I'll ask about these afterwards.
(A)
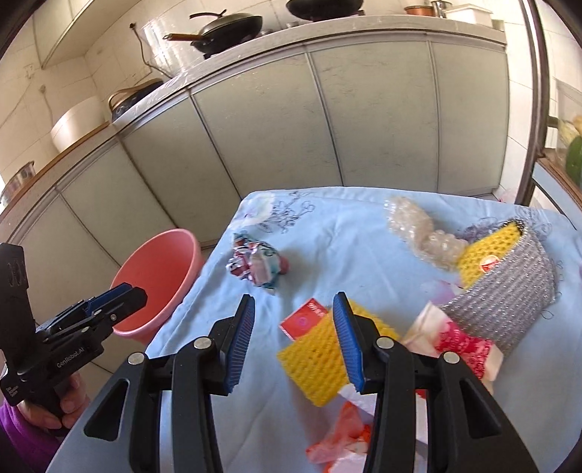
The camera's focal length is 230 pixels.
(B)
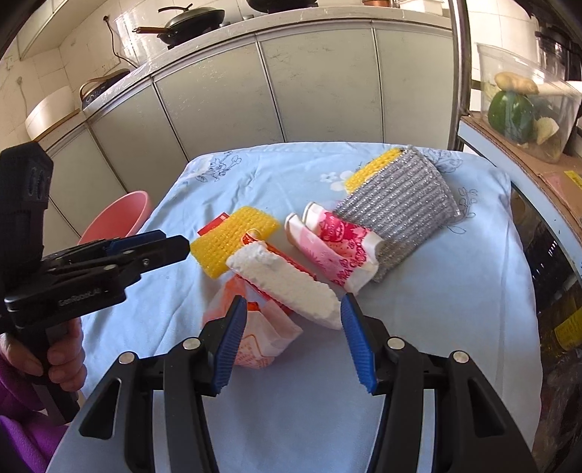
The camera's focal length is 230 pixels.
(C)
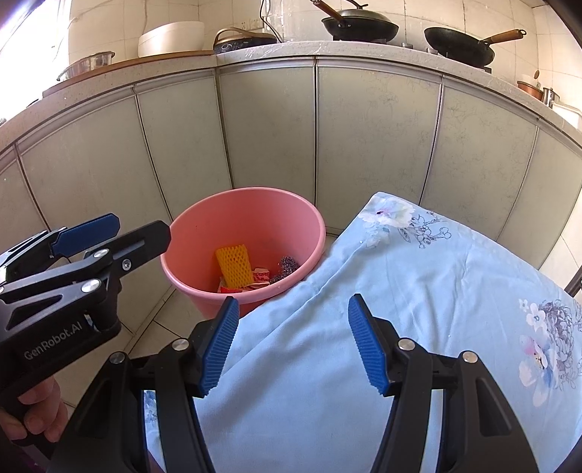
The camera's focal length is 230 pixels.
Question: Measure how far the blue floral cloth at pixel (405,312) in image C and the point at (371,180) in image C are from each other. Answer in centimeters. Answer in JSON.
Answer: {"value_cm": 64.1}

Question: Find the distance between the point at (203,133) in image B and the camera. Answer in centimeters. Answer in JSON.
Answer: {"value_cm": 76.7}

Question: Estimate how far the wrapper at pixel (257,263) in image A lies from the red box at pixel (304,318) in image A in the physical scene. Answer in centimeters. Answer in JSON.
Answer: {"value_cm": 7.0}

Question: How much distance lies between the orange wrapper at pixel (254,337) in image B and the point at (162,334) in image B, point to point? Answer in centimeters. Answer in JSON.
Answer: {"value_cm": 12.2}

